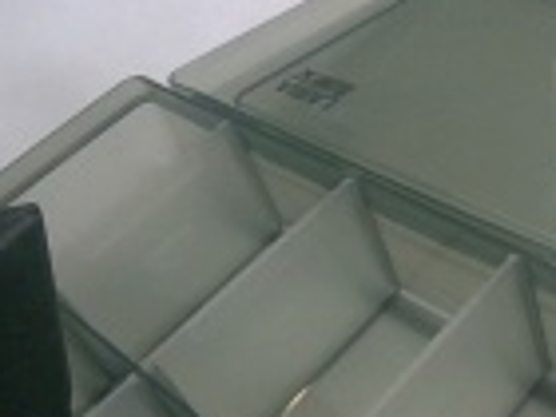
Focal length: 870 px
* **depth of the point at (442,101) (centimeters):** 27.1
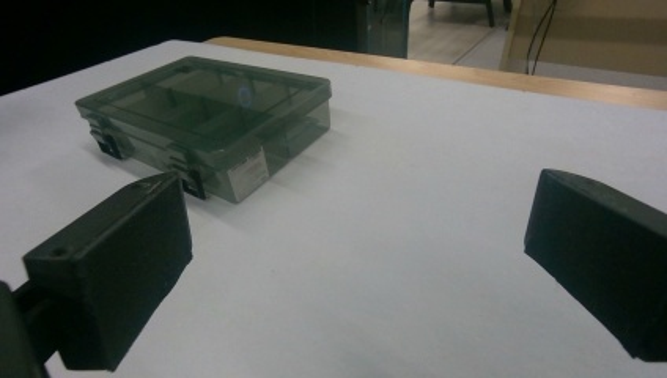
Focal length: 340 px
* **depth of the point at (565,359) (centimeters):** 14.6
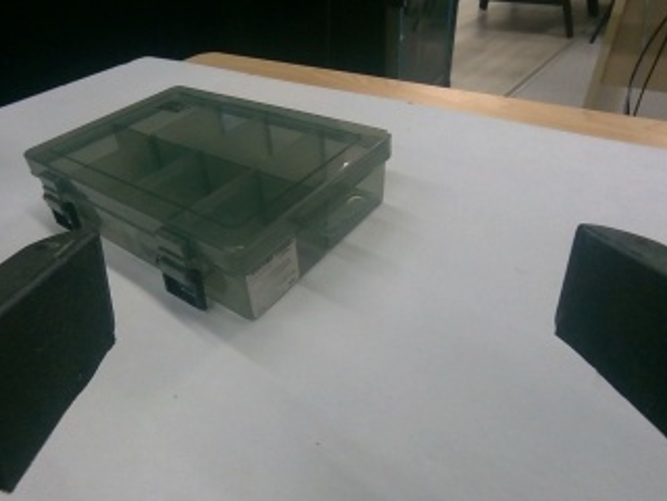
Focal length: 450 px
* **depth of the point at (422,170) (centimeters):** 32.3
